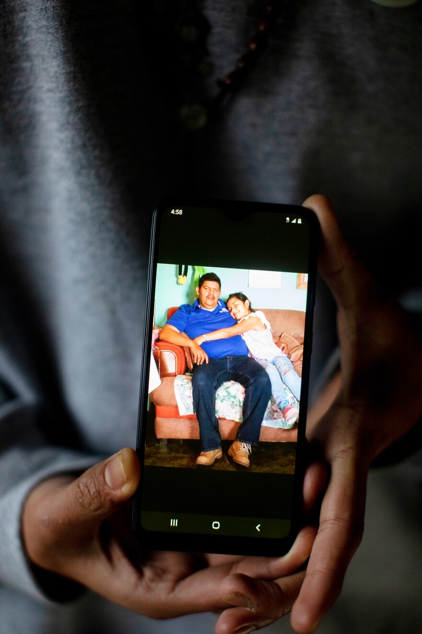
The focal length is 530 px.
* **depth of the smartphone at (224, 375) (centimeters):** 24.6
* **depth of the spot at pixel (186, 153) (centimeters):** 30.5
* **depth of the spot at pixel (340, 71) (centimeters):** 29.8
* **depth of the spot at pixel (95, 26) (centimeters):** 28.6
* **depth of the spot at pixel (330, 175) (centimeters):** 30.4
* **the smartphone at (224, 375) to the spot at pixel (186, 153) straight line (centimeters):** 13.6
